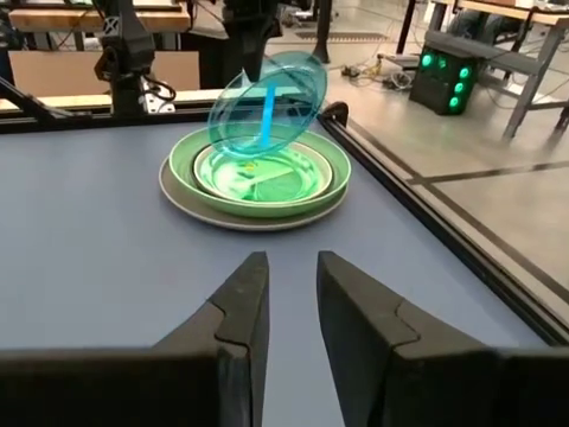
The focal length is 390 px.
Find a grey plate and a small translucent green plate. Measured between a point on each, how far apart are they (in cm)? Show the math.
Grey plate: at (180, 197), depth ≈ 48.3 cm
Small translucent green plate: at (286, 177), depth ≈ 52.7 cm
Offset in the image plane ≈ 13.8 cm
Depth offset = 52.7 − 48.3 = 4.4 cm
Distance = √(offset in the image plane² + depth offset²) = √(13.8² + 4.4²) = 14.5 cm
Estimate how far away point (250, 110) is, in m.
0.552
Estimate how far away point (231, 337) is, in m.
0.063
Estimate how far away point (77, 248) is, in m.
0.424
